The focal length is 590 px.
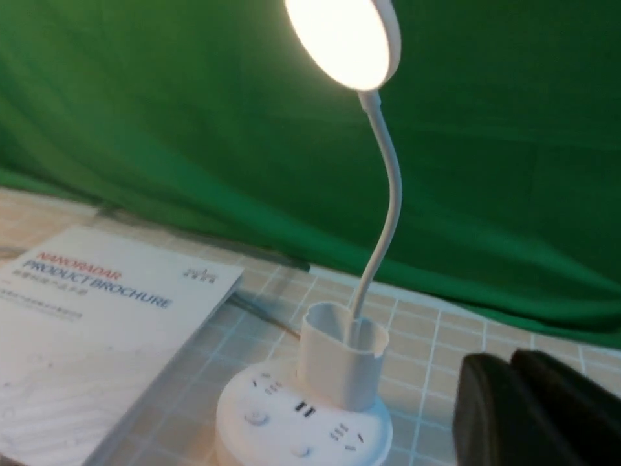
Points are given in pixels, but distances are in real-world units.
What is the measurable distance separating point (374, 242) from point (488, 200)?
131 millimetres

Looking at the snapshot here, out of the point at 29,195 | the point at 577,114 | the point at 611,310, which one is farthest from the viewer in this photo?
the point at 29,195

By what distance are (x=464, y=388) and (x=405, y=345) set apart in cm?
47.5

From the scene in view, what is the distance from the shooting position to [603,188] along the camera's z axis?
0.58m

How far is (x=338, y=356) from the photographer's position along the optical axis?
1.419ft

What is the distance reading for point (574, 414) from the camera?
3.95 inches

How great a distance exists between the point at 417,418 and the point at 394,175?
220 millimetres

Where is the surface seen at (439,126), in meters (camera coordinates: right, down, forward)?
(0.131, -0.109, 0.609)

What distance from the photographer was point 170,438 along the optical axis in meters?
0.44

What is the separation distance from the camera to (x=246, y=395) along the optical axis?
444 mm

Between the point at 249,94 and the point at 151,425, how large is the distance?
1.225 ft

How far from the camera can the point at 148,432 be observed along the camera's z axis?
1.443 feet

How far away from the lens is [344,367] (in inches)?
17.02

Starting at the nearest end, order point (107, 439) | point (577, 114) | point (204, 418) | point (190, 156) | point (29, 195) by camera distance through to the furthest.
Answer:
point (107, 439) < point (204, 418) < point (577, 114) < point (190, 156) < point (29, 195)

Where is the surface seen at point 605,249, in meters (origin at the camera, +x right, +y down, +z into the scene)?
(0.293, 0.017, 0.603)

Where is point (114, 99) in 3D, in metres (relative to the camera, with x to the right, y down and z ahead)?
(-0.242, -0.165, 0.716)

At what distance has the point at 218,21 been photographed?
0.64 m

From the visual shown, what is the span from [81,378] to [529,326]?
452 millimetres

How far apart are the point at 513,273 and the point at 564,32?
24.2 cm

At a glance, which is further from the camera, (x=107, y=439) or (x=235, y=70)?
(x=235, y=70)

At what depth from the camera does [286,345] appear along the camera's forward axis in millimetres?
556

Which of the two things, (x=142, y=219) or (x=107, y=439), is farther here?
(x=142, y=219)

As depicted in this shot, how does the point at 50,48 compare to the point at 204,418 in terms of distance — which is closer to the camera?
the point at 204,418
